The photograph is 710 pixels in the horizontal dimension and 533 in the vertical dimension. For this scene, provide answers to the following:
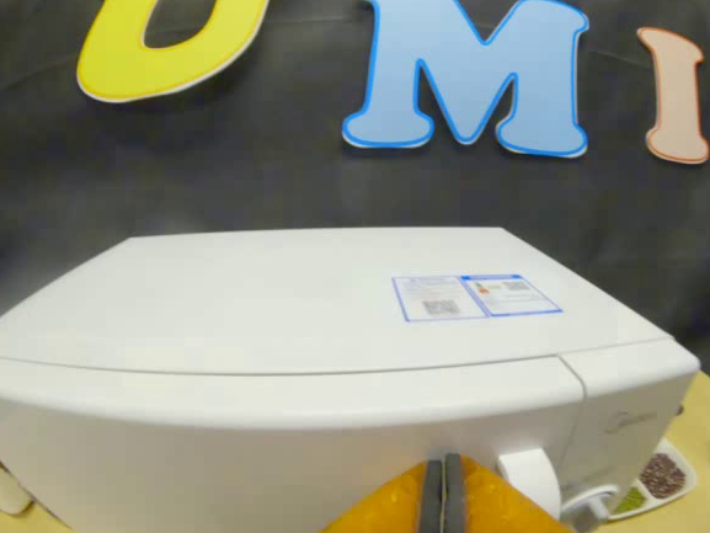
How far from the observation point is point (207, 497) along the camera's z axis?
0.477 ft

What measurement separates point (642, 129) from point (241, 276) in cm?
63.3

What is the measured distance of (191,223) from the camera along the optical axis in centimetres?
50.2

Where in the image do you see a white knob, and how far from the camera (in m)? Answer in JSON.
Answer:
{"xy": [533, 479], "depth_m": 0.128}

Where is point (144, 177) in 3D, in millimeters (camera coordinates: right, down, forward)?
(-295, -137, 475)

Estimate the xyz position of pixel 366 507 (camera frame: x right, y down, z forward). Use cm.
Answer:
(-0.1, 8.5, 10.3)

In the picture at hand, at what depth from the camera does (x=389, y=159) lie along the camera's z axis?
1.627 feet

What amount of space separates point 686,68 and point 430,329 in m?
0.753

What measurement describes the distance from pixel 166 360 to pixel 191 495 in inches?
2.91

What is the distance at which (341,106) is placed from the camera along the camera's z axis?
47.4 centimetres

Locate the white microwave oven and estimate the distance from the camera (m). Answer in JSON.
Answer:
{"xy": [292, 388], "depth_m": 0.146}

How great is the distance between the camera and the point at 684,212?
1.658 feet

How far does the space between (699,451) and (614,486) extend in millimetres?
337

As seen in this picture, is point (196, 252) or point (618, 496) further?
point (196, 252)

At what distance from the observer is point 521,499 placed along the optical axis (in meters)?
0.096

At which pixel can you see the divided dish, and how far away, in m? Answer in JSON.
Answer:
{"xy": [656, 479], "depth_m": 0.286}

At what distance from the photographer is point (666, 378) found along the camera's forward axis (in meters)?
0.134

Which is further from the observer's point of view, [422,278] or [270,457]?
[422,278]

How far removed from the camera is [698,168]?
0.484m

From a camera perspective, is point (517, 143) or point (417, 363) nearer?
point (417, 363)
